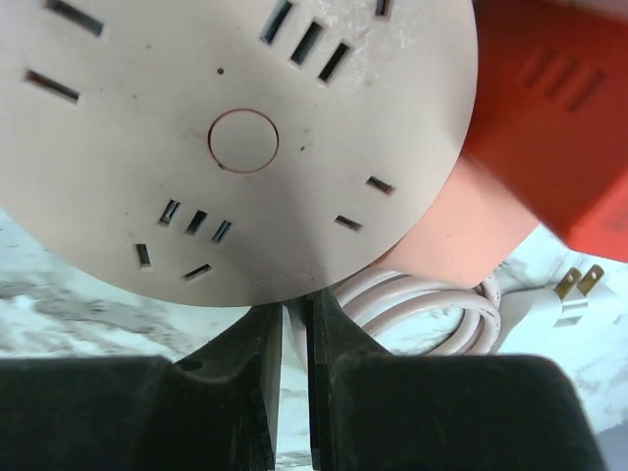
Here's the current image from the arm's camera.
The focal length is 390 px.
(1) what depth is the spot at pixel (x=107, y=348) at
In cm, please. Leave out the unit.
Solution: 15.4
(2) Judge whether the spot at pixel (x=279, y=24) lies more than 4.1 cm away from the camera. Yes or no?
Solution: Yes
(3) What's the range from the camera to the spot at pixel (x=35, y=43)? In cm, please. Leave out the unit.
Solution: 6.4
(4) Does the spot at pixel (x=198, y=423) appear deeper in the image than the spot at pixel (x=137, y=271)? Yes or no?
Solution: No
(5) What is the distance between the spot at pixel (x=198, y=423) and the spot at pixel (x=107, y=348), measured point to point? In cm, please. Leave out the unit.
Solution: 12.6
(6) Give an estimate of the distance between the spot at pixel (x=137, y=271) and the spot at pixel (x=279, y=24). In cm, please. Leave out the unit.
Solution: 6.7
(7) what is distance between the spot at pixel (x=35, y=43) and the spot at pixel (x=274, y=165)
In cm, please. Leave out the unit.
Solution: 4.6
